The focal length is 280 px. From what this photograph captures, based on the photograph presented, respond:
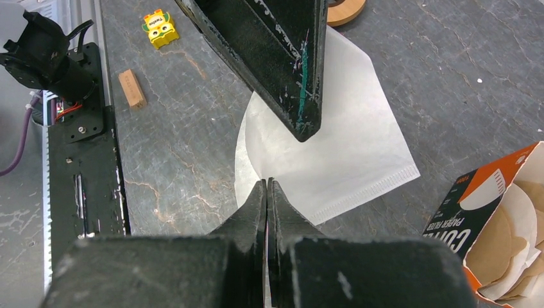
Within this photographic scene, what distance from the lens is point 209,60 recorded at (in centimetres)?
47.8

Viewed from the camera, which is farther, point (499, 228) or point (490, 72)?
point (490, 72)

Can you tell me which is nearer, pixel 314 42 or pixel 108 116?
pixel 314 42

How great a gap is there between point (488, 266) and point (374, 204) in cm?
14.3

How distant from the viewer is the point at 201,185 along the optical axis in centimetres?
40.6

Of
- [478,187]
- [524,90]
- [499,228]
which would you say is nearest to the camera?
[499,228]

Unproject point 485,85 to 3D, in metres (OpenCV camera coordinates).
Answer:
(0.309, -0.099, 0.395)

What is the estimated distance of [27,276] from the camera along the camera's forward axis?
39.5 cm

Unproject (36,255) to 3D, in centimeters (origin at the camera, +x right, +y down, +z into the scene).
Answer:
(-34.3, 14.7, 40.4)

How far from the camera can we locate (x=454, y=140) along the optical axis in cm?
37.6

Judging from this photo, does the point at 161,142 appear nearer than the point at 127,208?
No

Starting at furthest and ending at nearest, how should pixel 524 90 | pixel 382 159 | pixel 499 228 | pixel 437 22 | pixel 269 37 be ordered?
pixel 437 22 → pixel 524 90 → pixel 499 228 → pixel 382 159 → pixel 269 37

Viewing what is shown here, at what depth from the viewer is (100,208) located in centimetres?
41.5

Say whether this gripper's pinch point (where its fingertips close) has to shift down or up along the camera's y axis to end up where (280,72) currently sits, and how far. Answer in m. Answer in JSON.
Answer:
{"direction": "up", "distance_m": 0.053}

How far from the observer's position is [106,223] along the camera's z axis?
40.7cm

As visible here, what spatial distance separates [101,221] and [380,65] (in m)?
0.485

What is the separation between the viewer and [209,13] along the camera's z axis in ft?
0.363

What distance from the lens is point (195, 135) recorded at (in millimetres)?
434

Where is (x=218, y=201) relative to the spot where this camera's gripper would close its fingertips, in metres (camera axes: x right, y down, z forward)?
(-0.073, 0.049, 0.245)

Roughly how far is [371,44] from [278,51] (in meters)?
0.383

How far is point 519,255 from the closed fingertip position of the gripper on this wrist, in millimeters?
232

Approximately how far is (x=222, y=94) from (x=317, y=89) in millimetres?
347

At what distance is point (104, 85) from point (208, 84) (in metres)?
0.195

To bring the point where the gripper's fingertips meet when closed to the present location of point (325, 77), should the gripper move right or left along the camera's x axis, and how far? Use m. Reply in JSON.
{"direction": "right", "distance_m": 0.029}

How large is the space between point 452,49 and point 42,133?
0.688m

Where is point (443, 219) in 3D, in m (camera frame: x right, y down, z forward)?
(0.194, 0.072, 0.309)

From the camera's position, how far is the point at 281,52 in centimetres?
12.1
